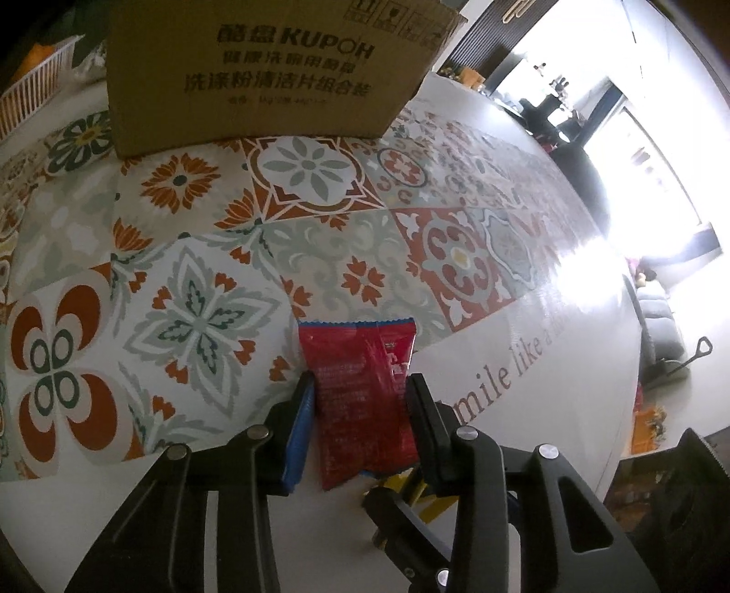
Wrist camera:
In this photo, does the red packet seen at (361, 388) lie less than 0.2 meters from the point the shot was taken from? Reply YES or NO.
YES
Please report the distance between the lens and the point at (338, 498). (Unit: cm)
11.0 centimeters or so.
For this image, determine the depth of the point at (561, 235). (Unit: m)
About 0.366 meters from the camera.
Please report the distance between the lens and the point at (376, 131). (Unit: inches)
The depth is 8.6 inches.
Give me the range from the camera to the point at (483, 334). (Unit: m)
The depth is 0.188 meters.
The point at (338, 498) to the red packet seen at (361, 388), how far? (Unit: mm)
approx 58 millimeters
